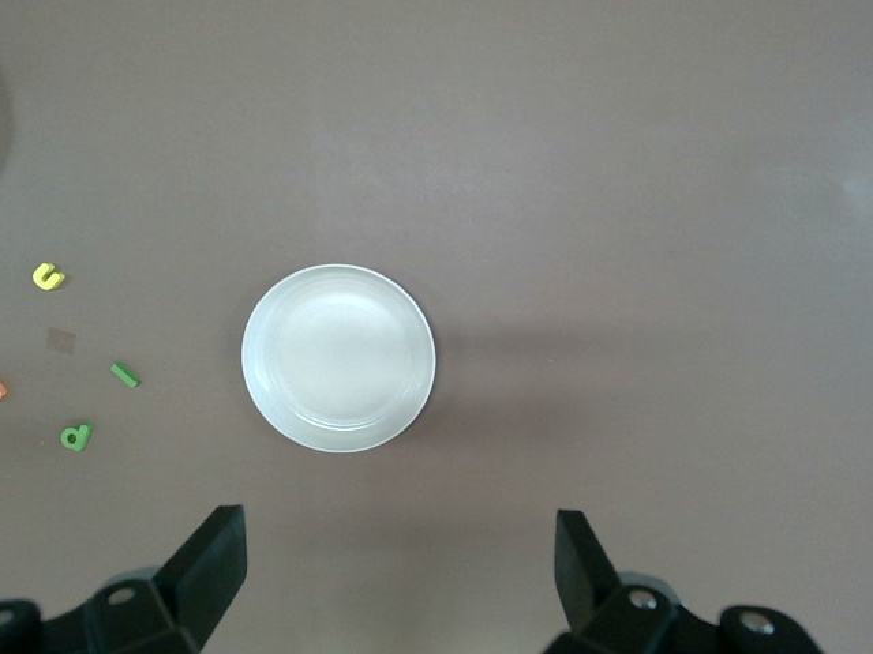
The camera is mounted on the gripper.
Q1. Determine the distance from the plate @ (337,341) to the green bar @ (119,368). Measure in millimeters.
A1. 240 millimeters or so.

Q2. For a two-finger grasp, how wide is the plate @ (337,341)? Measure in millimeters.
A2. It's about 199 millimeters across.

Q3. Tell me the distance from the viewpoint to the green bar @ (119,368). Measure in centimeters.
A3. Estimated at 56.6 centimeters.

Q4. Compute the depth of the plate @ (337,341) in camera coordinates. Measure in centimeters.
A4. Its depth is about 56.0 centimeters.

